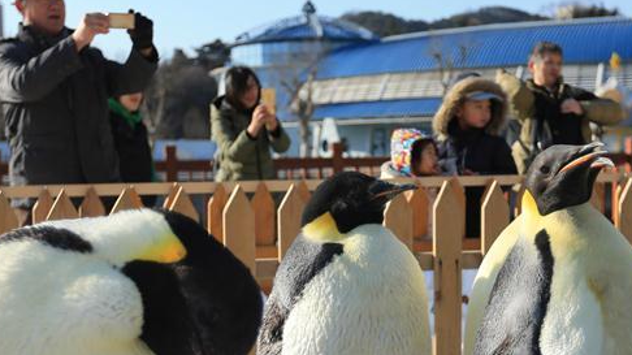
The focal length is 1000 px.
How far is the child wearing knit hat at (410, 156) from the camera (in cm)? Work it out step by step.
Edges: (380, 170), (440, 170)
True size ~ 32.7 cm
Apparent size = 440 - 380 = 60 px
Distance from the camera = focal length * true size / apparent size = 1000 * 32.7 / 60 = 545.0 cm
